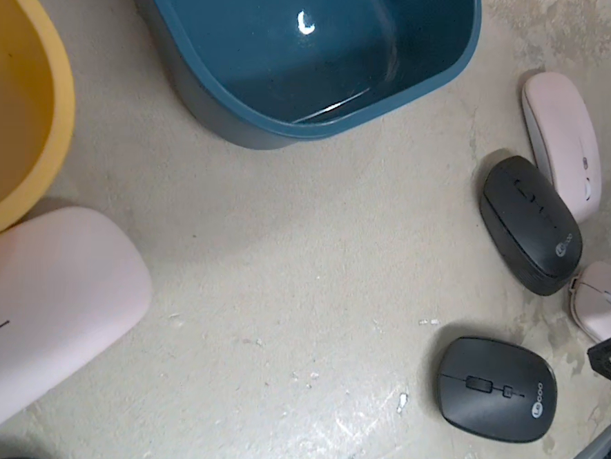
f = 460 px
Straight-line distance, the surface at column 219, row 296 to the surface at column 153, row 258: 34 mm.
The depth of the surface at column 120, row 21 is 240 mm.
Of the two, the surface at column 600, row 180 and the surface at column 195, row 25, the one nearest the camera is the surface at column 195, row 25.
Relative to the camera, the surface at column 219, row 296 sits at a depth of 239 mm.
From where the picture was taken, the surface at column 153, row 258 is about 232 mm away.
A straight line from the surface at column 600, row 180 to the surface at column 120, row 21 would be 330 mm long.
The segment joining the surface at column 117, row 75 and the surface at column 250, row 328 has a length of 126 mm.
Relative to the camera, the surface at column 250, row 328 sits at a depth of 242 mm.
